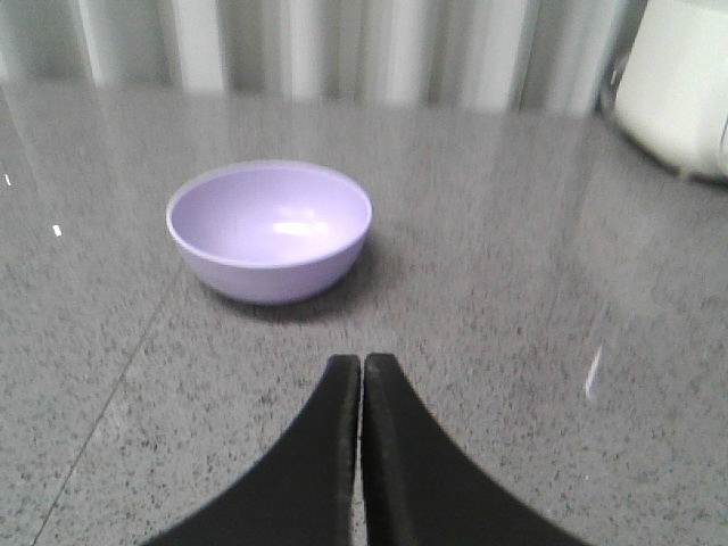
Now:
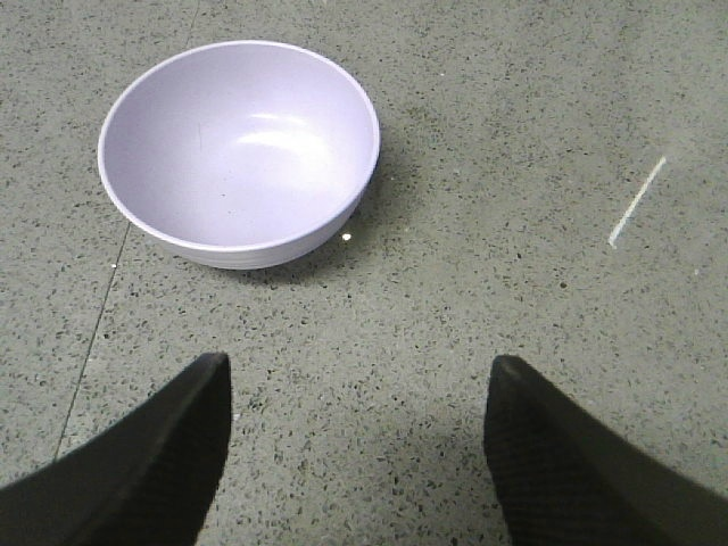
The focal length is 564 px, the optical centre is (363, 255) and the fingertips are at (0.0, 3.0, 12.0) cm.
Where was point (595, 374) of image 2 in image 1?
[549, 388]
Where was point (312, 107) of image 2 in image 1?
[322, 204]
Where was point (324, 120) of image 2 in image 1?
[330, 211]
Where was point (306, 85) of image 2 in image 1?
[319, 192]
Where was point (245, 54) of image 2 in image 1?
[277, 172]
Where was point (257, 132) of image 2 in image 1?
[280, 221]
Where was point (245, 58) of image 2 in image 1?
[277, 175]
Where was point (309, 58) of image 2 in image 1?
[324, 176]
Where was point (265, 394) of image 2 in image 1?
[274, 393]
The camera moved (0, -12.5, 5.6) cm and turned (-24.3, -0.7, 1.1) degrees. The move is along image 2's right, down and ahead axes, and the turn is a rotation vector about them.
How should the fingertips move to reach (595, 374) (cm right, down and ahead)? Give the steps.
In image 1: (549, 388)
Lens distortion: small
Without the rotation = (549, 388) rotated by (24.3, 0.7, -1.1) degrees = (556, 141)
Disparity in y = 141 - 374 = -233 px
Pixels from centre = 141 - 255 = -114 px
Depth = (focal length · move down - pixels from centre · move ahead) / disparity = (564 · (-12.5) - (-114) · 5.6) / (-233) = (-7050 - (-638.4)) / (-233) = -6411.6 / (-233) = 27.5 cm
Right of the camera = (x - centre x) · depth / focal length = (595 - 363) · 27.5 / 564 = 11.3 cm
Down from the camera = (y - centre y) · depth / focal length = (374 - 255) · 27.5 / 564 = 5.8 cm
From the fingertips = (right, down, depth) - fingertips = (11.3, 5.8, 27.5) - (0.0, 3.0, 12.0) = (11.3, 2.8, 15.5) cm
Is that point where the fingertips would close? no
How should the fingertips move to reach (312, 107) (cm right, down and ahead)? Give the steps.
In image 1: (322, 204)
Lens distortion: small
Without the rotation = (322, 204) rotated by (24.3, 0.7, -1.1) degrees = (320, -63)
Disparity in y = -63 - 107 = -170 px
Pixels from centre = -63 - 255 = -318 px
Depth = (focal length · move down - pixels from centre · move ahead) / disparity = (564 · (-12.5) - (-318) · 5.6) / (-170) = (-7050 - (-1780.8)) / (-170) = -5269.2 / (-170) = 31.0 cm
Right of the camera = (x - centre x) · depth / focal length = (312 - 363) · 31.0 / 564 = -2.8 cm
Down from the camera = (y - centre y) · depth / focal length = (107 - 255) · 31.0 / 564 = -8.1 cm
From the fingertips = (right, down, depth) - fingertips = (-2.8, -8.1, 31.0) - (0.0, 3.0, 12.0) = (-2.8, -11.1, 19.0) cm
Is that point where the fingertips would close? no
